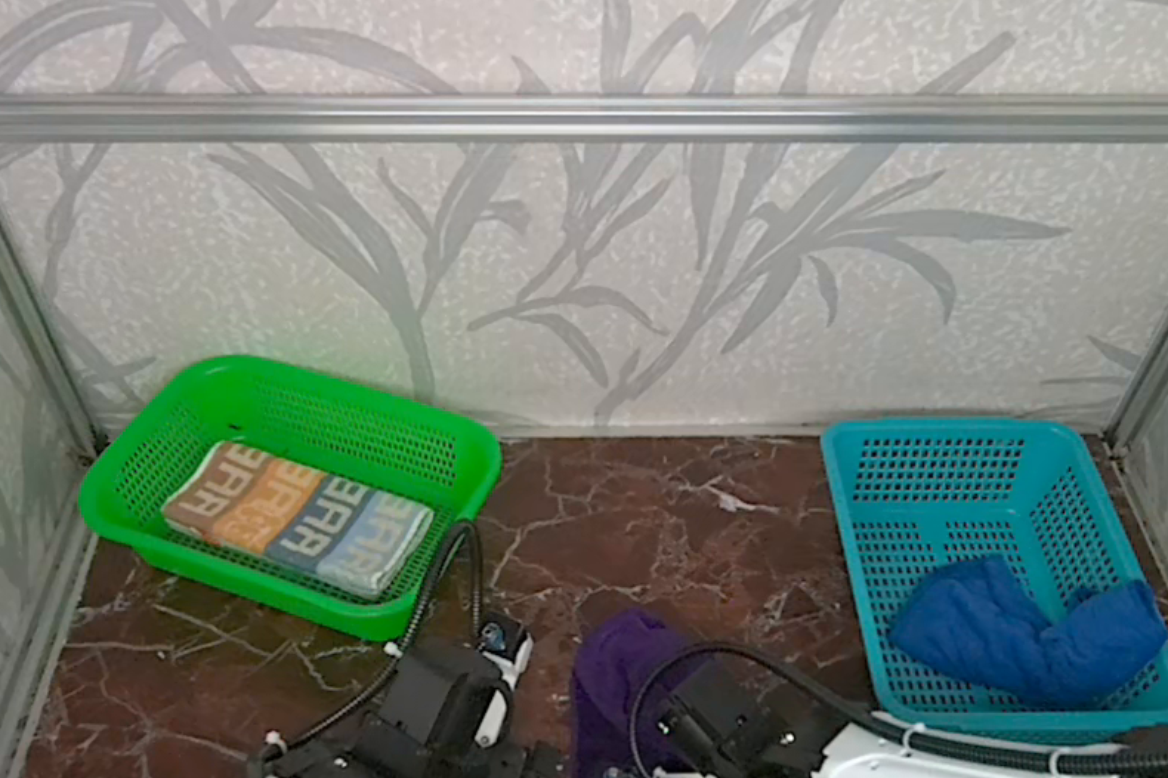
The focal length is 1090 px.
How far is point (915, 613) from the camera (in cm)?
107.1
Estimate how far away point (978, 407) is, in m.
1.27
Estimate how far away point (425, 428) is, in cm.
114.4
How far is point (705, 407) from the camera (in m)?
1.27
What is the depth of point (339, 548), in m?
1.11
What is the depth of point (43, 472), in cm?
121.0
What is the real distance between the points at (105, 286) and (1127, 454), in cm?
115.7
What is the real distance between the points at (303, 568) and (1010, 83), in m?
0.80
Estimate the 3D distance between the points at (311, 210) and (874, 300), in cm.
58.8
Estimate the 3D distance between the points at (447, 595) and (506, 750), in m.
0.33
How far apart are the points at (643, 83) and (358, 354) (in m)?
0.42
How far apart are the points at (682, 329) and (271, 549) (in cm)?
49.6
